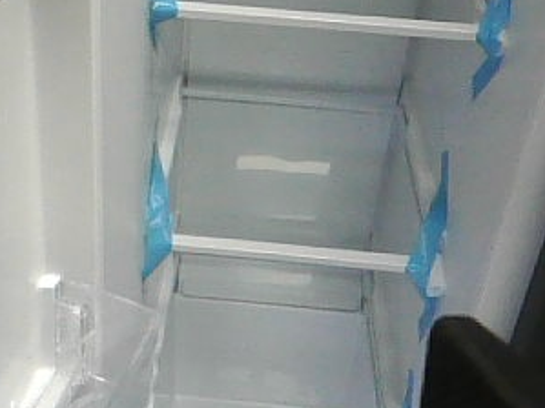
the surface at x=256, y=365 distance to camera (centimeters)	125.4
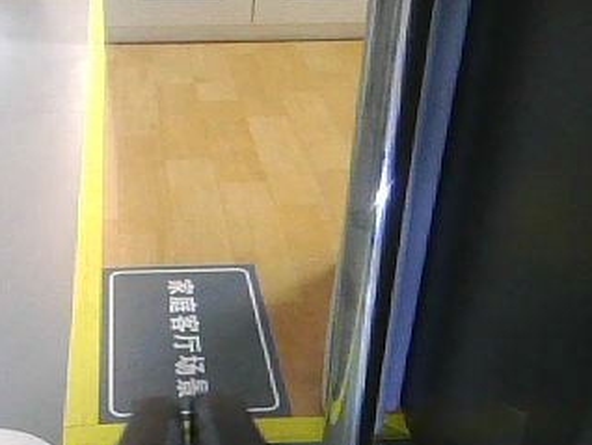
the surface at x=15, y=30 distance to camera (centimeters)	294.3
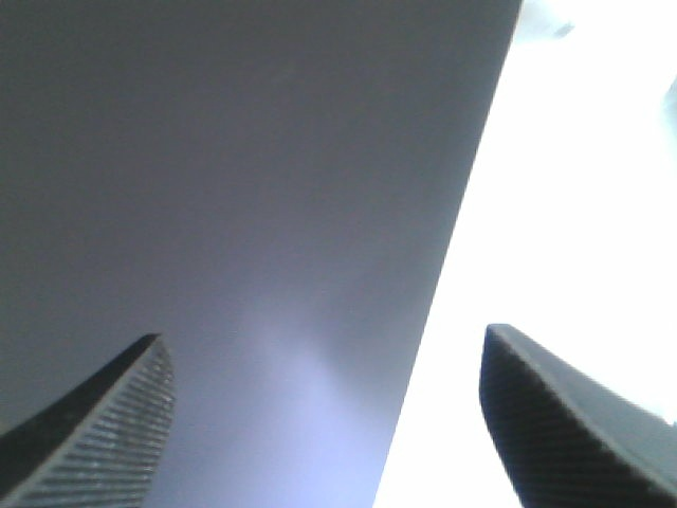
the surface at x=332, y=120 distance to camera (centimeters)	30.9
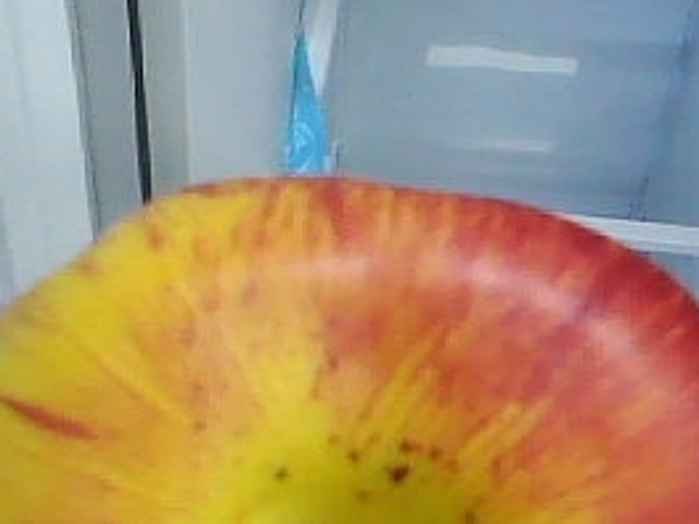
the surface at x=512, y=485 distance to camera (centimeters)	8.7
